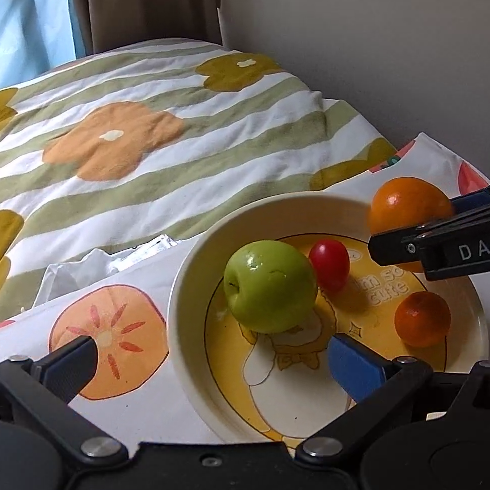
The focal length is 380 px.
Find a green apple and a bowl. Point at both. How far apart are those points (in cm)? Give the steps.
Green apple: pixel (270, 286), depth ≈ 20.5 cm
Bowl: pixel (181, 308), depth ≈ 21.8 cm
Offset in the image plane ≈ 5.2 cm
Depth offset = 21.8 - 20.5 = 1.3 cm
Straight-line distance = √(offset in the image plane² + depth offset²) = √(5.2² + 1.3²) = 5.4 cm
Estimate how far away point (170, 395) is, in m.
0.216
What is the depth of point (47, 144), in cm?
73.7
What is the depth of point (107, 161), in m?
0.678
